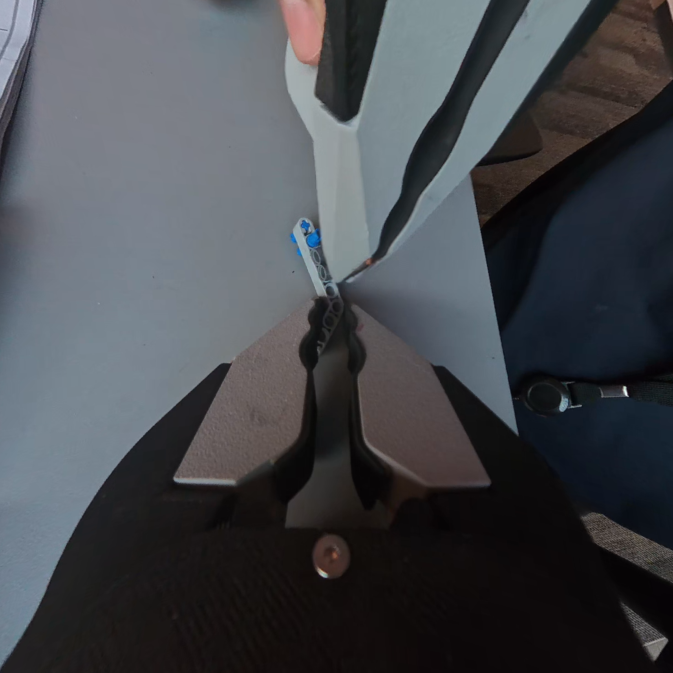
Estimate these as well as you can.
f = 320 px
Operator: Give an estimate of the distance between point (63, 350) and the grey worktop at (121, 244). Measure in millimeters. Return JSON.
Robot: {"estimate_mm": 50}
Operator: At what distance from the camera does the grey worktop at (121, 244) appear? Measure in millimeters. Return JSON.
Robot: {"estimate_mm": 137}
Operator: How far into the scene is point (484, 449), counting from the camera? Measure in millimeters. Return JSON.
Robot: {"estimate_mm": 71}
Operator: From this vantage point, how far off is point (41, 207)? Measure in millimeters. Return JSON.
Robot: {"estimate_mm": 132}
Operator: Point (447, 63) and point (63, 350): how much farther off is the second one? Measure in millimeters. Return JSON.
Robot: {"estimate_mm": 56}
